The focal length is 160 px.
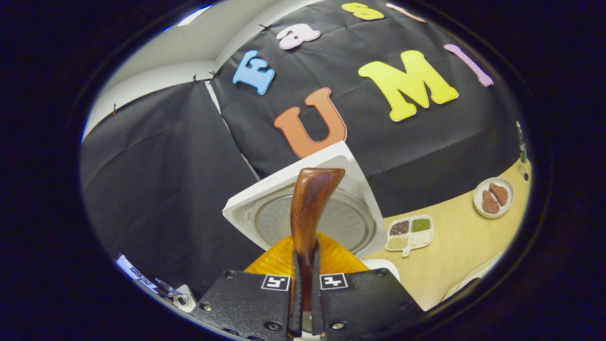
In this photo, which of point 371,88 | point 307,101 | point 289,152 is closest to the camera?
point 371,88

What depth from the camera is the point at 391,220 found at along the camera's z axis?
0.49 metres

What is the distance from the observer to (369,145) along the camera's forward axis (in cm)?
53.0

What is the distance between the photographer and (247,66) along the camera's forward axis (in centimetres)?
61.2

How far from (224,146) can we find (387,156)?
2.358 feet

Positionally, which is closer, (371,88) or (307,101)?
(371,88)

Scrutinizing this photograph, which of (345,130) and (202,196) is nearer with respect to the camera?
(345,130)

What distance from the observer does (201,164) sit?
27.53 inches

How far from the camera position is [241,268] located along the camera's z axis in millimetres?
684

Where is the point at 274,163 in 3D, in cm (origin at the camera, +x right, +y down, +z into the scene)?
(-13.4, -5.0, 67.5)

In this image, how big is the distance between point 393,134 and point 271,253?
1.908 ft

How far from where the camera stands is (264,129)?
25.86 inches

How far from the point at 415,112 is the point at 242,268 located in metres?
1.24

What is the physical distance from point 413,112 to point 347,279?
632mm

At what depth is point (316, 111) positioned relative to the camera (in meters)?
0.57

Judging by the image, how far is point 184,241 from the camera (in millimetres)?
547

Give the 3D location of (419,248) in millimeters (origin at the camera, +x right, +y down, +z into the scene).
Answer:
(331, 245, 288)

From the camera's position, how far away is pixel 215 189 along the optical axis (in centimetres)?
71.2

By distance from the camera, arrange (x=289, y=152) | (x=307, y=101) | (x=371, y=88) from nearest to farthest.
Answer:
(x=371, y=88) < (x=307, y=101) < (x=289, y=152)

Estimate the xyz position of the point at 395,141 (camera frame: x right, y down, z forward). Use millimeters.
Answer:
(347, -134, 494)

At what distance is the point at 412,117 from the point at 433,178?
0.958 ft

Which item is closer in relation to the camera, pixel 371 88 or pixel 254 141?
pixel 371 88

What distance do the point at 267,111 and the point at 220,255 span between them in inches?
35.66
